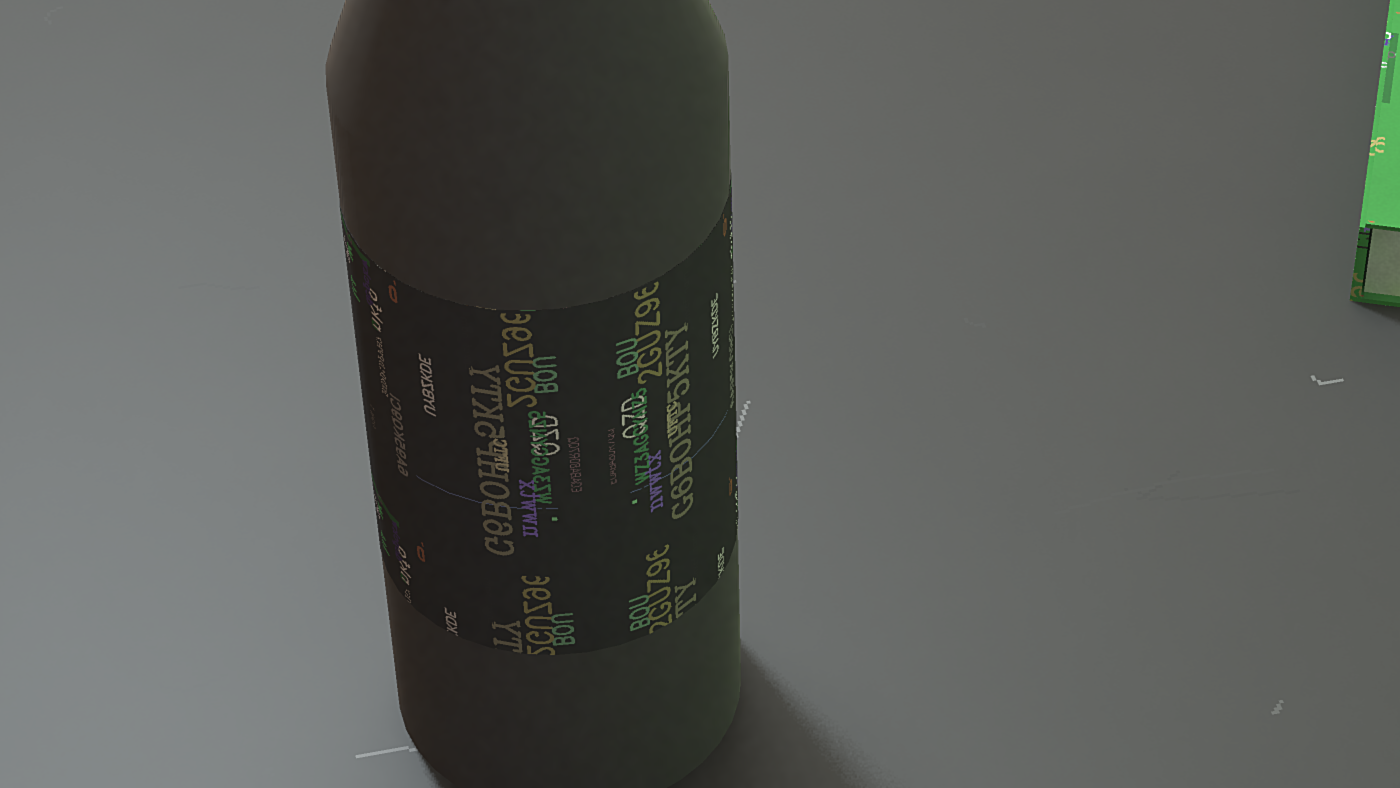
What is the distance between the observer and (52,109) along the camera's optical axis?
752 mm

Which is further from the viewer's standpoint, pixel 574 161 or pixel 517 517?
pixel 517 517

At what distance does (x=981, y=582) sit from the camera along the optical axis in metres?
0.649

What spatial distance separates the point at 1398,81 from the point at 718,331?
214mm

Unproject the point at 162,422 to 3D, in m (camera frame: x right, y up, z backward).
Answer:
(-0.101, -0.005, -0.683)

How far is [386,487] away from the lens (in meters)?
0.579

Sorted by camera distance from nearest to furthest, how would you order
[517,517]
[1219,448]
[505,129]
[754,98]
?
1. [505,129]
2. [517,517]
3. [1219,448]
4. [754,98]

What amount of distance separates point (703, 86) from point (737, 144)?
0.695 ft

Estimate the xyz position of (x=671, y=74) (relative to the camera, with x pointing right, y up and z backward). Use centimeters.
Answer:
(-0.4, 4.6, -52.1)

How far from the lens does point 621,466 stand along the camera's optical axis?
558 millimetres

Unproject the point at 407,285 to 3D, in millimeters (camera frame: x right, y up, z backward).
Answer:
(-43, 16, -537)

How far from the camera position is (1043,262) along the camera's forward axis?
711mm

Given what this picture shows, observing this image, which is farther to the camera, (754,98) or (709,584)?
(754,98)

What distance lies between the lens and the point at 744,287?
2.321ft

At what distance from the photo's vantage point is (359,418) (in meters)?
0.683

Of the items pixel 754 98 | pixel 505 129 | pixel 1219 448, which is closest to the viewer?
pixel 505 129

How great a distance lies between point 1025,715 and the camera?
0.626 metres

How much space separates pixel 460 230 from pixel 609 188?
2.3cm

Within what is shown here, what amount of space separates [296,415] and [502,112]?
0.184m

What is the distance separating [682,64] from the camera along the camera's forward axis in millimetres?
522

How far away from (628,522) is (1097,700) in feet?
0.347

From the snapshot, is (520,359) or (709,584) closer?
(520,359)
